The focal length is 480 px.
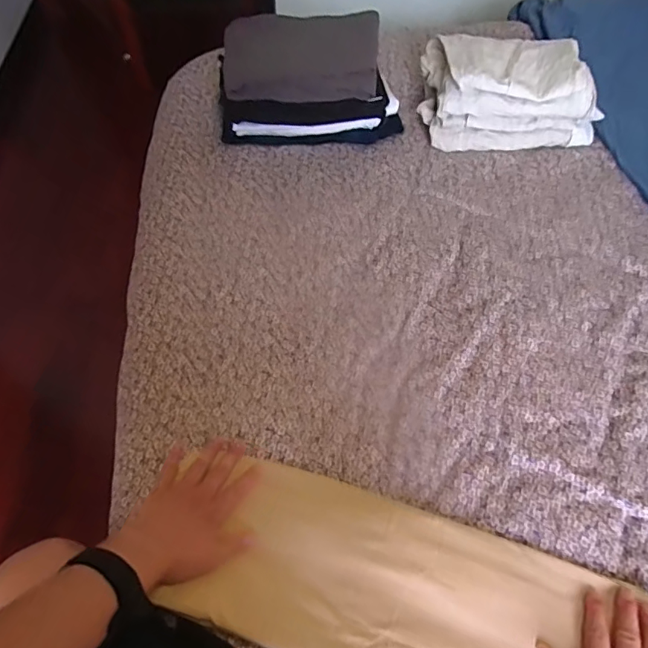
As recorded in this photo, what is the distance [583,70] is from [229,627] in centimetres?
88.8

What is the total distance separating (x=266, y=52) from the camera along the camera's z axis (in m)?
0.776

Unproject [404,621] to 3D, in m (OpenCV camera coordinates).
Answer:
(0.078, 0.286, 0.460)

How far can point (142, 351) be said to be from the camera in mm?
641

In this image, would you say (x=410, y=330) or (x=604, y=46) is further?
(x=604, y=46)

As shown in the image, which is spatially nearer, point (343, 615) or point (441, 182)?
point (343, 615)

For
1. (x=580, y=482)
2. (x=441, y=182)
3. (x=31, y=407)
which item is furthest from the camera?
(x=31, y=407)

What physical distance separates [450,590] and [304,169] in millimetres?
641

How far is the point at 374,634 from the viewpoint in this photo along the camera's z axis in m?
0.452

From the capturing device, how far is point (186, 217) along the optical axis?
750mm

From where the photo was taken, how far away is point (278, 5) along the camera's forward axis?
4.730ft

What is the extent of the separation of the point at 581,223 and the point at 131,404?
0.707 metres

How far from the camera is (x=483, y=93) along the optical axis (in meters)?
0.779

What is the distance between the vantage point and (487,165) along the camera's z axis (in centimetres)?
82.0

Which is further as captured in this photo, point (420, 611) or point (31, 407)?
point (31, 407)

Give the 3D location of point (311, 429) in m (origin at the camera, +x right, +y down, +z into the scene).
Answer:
(-0.014, 0.126, 0.577)

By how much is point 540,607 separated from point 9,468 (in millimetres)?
1104

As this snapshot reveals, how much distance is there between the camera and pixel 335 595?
1.549 ft

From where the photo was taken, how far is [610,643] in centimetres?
43.9

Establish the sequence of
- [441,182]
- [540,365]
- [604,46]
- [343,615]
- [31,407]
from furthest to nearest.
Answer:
[31,407] > [604,46] > [441,182] > [540,365] > [343,615]

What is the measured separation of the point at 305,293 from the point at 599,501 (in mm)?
434

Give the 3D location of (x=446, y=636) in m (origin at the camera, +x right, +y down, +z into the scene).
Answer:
(0.117, 0.299, 0.457)

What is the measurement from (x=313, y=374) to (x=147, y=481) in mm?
231
